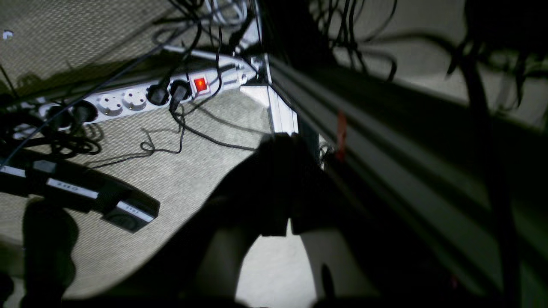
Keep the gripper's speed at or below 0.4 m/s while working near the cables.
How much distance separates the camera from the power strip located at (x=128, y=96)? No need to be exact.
45 cm
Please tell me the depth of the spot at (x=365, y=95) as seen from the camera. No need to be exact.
20 cm
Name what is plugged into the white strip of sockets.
black plugs with cables
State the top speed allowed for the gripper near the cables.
0.4 m/s
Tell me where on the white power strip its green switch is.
The switch is red, not green; it's near the black plugs.
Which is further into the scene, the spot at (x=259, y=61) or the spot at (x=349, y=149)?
the spot at (x=259, y=61)
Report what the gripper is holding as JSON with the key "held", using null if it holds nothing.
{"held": null}
